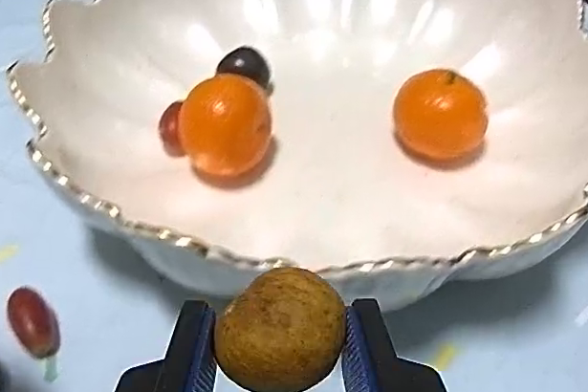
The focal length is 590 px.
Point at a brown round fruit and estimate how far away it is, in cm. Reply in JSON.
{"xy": [280, 332], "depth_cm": 10.5}
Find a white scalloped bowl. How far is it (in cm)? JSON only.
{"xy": [557, 74], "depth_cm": 27.1}
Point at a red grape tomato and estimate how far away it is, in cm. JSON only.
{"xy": [34, 320], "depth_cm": 20.7}
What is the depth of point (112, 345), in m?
0.21
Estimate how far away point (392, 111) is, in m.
0.30
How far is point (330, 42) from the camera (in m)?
0.35
